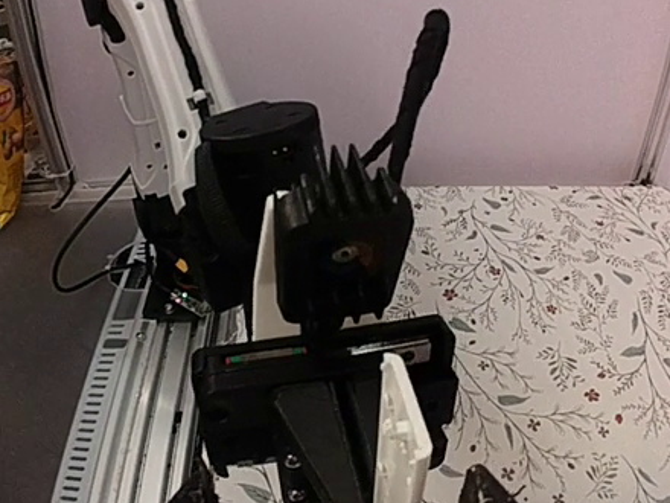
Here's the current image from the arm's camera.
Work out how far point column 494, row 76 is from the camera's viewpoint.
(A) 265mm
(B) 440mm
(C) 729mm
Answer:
C
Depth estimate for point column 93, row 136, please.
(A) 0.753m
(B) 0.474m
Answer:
A
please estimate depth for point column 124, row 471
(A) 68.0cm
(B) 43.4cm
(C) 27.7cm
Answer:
B
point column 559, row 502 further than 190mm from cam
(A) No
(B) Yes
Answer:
B
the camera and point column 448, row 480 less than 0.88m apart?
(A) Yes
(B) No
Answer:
A
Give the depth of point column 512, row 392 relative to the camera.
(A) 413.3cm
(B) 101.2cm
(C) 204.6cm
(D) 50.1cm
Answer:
D
